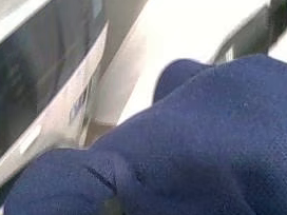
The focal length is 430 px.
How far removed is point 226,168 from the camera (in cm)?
7.4

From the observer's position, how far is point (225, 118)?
0.083 m

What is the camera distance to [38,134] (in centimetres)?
38.6

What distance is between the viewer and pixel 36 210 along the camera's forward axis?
0.307 feet

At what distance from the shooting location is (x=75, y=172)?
9.5 cm

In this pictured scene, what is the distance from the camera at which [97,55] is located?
1.510ft

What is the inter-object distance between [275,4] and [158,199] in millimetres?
149

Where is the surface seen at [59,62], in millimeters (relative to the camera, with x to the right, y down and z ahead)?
(-73, -39, 385)

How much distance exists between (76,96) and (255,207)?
1.256ft

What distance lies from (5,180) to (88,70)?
0.154 m

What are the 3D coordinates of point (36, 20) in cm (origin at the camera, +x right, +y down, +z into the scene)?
(-7.6, -6.1, 31.5)

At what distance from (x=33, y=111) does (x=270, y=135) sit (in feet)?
1.006

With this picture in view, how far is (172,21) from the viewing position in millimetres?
514

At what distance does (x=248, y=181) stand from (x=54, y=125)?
357 mm

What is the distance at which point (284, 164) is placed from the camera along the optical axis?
0.235 ft

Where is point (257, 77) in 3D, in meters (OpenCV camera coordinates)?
(0.023, -0.006, 0.090)

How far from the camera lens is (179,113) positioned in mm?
91
